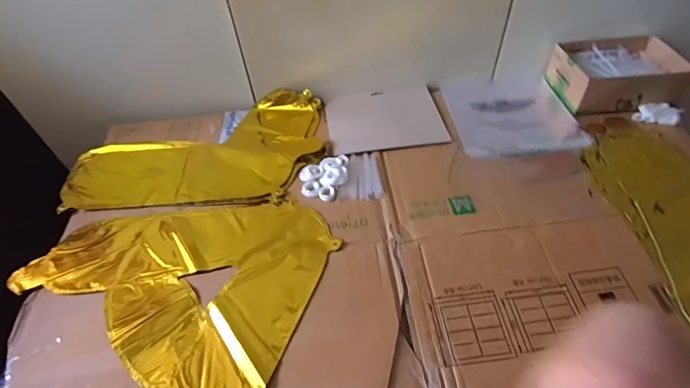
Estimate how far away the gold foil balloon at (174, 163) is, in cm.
66.9
